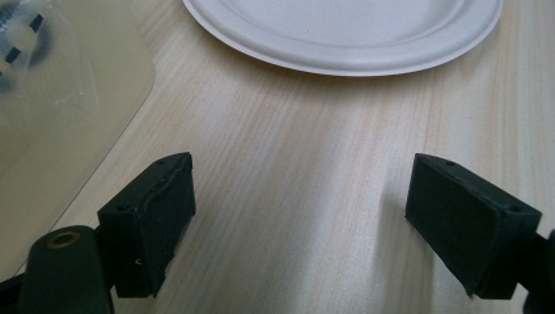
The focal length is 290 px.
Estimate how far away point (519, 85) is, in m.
0.132
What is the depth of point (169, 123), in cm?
12.2
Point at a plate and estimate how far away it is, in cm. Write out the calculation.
Position in the image: (334, 37)
Endpoints: (216, 37), (484, 37)
Apparent size = 484 − 216 = 268 px
Real size ≈ 12.7 cm
Distance from the camera = focal length × real size / apparent size = 290 × 12.7 / 268 = 13.7 cm
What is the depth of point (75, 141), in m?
0.097
